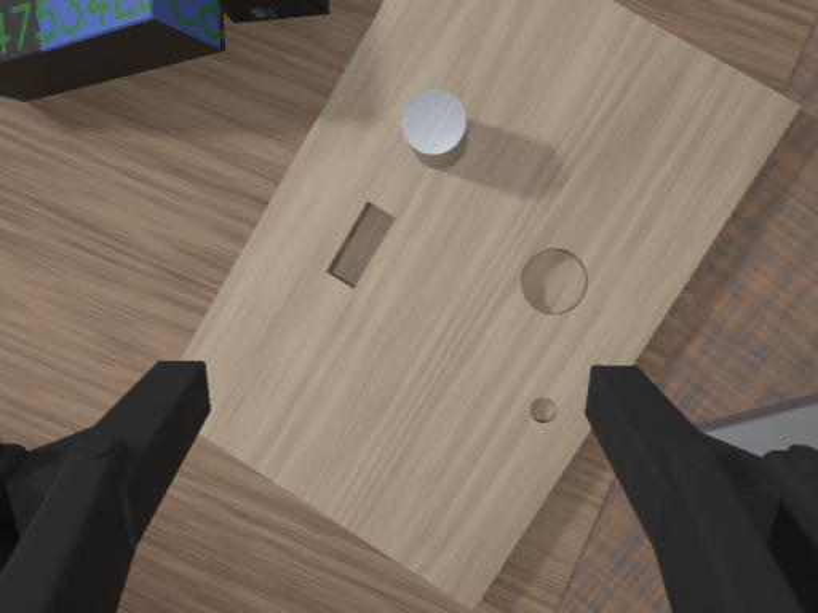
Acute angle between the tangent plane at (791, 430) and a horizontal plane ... 0°
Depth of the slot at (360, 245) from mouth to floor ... 9 millimetres
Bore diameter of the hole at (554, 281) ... 20 millimetres
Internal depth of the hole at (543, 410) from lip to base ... 4 millimetres
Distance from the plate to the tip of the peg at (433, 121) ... 23 millimetres
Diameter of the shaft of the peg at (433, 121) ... 17 millimetres
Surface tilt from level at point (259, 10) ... 90°
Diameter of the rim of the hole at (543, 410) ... 8 millimetres
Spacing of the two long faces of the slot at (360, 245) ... 10 millimetres
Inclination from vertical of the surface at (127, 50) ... 0°
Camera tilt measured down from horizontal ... 83°
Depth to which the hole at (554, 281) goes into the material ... 6 millimetres
